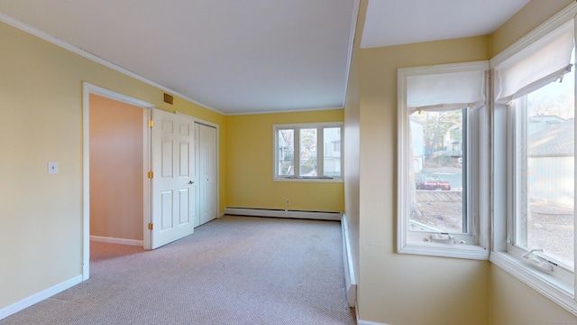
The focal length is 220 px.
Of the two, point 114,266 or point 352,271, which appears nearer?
point 352,271

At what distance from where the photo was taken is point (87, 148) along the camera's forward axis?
8.02 feet

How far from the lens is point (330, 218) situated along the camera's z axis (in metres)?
4.81

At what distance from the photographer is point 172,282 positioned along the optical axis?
234 cm

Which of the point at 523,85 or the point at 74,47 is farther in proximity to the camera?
the point at 74,47

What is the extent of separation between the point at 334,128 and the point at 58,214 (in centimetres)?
442

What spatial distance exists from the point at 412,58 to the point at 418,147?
64 cm

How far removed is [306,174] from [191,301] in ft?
11.4

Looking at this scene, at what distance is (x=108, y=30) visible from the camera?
2.03 metres

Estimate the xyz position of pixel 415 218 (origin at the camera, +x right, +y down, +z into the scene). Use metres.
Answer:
(0.94, 0.41, 1.67)

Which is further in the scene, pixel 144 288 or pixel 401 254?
pixel 144 288

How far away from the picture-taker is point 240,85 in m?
3.44

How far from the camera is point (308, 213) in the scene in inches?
193

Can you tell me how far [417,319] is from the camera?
1575mm

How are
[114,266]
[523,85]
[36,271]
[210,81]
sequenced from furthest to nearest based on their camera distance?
[210,81], [114,266], [36,271], [523,85]

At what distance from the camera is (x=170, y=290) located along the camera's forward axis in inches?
86.0

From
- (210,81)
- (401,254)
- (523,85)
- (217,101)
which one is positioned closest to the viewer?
(523,85)

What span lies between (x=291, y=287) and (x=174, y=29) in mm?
2678

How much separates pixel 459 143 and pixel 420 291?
1.08 metres

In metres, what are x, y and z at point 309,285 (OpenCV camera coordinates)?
(0.21, 1.25, 2.27)

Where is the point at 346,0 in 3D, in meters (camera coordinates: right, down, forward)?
(0.43, -1.20, 1.66)

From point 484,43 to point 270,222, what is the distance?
414 cm

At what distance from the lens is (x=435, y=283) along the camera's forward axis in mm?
1559
